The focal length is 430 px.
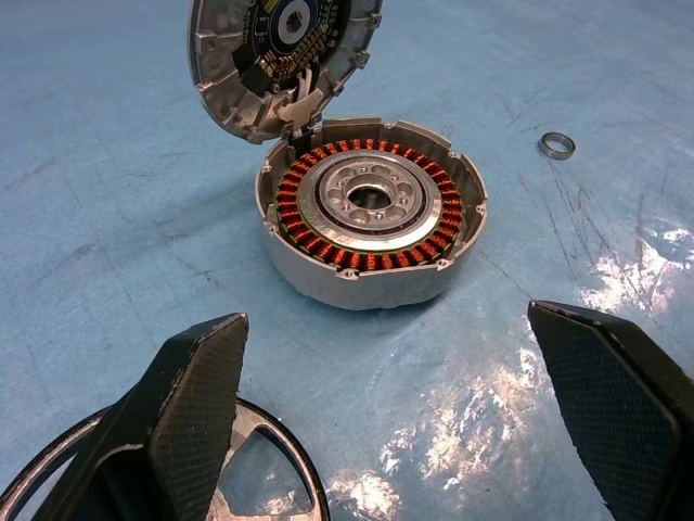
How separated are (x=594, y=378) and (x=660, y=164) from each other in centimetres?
21.7

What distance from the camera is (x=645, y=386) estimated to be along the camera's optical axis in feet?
0.21

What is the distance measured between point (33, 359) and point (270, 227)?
3.67 inches

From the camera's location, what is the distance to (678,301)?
184 mm

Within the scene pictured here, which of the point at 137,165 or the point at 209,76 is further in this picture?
the point at 137,165

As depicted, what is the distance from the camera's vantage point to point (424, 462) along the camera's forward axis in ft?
0.45

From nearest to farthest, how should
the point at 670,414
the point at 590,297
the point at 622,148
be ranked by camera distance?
the point at 670,414, the point at 590,297, the point at 622,148

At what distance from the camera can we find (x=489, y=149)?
23.1cm

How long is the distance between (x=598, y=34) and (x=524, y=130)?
0.15 m

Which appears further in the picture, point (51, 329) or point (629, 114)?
point (629, 114)

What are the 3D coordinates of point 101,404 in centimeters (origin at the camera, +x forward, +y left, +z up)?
(14.0, 8.1, -4.7)

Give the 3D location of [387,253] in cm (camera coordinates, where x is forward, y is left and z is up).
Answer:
(15.6, -1.5, 0.3)

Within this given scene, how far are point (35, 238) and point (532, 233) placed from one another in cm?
21.5

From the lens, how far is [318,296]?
16.0 centimetres

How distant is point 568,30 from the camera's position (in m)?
0.32

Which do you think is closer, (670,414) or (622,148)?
(670,414)

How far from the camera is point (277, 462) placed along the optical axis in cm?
13.4

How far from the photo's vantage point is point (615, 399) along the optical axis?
72mm

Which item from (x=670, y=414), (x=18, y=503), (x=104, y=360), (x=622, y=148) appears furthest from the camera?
(x=622, y=148)

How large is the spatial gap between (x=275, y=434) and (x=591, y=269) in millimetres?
151

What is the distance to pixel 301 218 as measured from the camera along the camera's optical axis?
16.7 cm

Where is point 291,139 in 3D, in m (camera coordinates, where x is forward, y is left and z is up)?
(0.183, 0.024, 0.052)

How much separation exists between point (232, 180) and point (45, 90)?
0.402 feet
